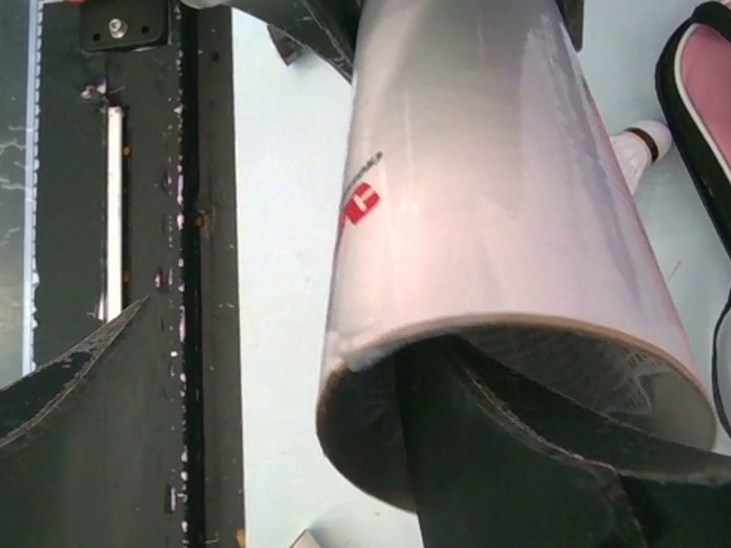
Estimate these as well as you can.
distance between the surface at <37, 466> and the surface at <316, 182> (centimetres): 38.4
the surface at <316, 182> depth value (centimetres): 44.3
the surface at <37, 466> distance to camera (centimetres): 6.8
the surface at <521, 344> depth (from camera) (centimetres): 13.3
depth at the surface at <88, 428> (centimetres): 8.7
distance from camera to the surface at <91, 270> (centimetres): 45.0
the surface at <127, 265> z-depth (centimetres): 45.4
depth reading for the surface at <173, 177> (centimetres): 45.2
